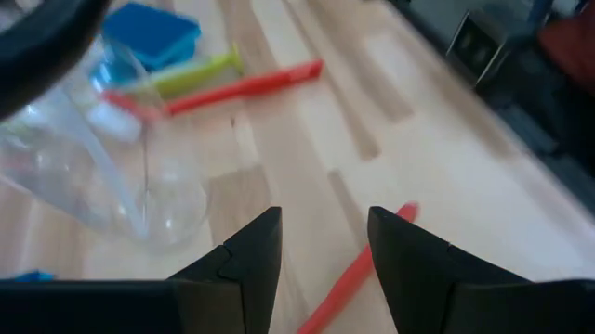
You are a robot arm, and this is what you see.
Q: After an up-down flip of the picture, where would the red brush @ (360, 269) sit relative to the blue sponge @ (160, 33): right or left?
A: right
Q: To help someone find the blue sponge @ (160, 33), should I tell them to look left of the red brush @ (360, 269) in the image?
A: yes
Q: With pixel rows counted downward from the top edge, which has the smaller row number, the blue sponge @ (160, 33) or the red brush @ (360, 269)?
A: the blue sponge
